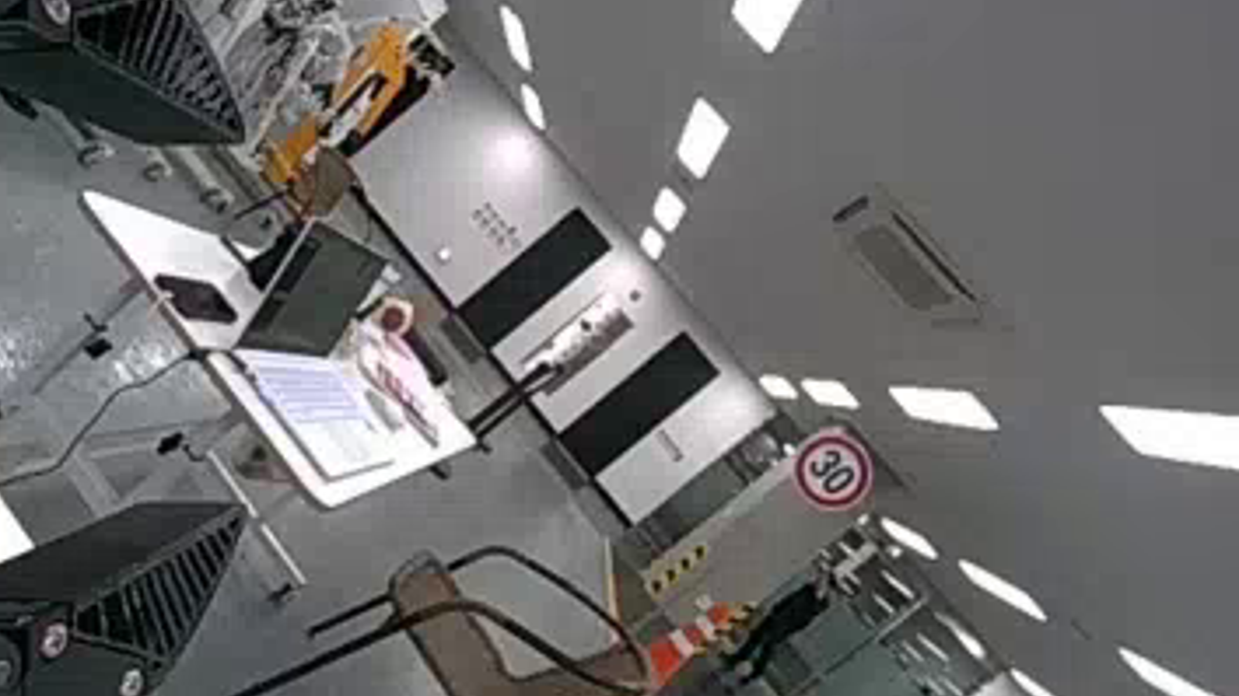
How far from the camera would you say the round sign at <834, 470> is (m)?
4.489
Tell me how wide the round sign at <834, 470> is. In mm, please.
437
